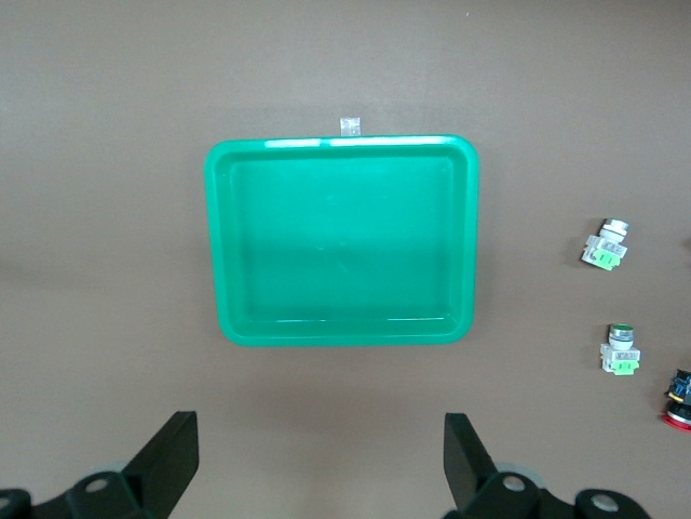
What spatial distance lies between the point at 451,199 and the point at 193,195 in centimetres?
33.3

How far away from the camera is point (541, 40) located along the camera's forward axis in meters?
0.494

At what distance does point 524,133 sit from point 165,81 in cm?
44.9

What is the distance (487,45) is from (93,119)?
0.495 m

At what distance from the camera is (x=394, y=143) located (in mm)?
498

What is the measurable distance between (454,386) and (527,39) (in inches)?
18.00

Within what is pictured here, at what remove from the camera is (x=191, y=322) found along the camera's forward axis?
58.1 centimetres

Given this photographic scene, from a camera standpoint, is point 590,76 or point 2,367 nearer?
point 590,76

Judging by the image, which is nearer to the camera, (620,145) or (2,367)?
(620,145)

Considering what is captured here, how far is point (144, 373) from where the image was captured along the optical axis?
1.969ft

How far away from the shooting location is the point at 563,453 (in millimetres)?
616

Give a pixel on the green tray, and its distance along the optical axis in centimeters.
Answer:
(340,243), 55.1 centimeters

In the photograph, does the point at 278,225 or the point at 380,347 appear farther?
the point at 380,347

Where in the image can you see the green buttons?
(605, 245)

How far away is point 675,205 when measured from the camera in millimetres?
535

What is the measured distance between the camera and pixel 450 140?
0.495m

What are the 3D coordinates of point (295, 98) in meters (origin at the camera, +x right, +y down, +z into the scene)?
(-0.066, -0.204, 0.514)

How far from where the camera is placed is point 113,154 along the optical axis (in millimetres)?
533

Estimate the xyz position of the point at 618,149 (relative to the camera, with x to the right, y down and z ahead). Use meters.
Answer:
(0.338, -0.144, 0.521)
